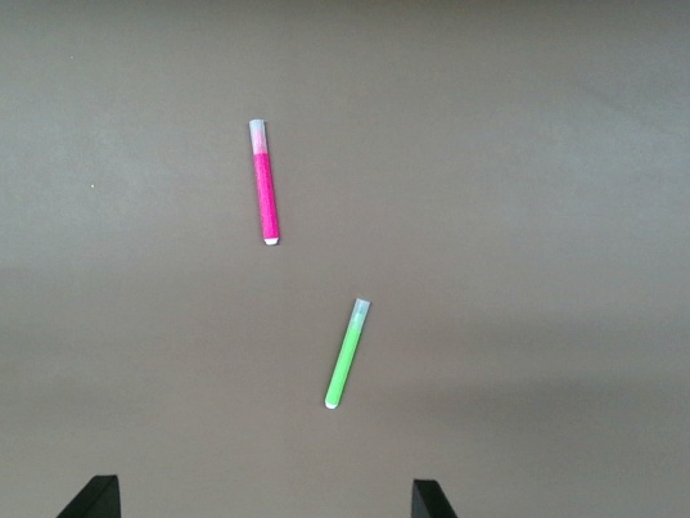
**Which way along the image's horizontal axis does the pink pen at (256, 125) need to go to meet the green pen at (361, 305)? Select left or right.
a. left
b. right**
b.

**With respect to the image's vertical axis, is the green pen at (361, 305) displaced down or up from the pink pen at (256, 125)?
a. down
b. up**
a.

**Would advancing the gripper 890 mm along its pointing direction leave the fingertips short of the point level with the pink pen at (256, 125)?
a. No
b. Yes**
a.

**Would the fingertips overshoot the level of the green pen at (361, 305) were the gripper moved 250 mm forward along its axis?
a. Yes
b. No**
b.

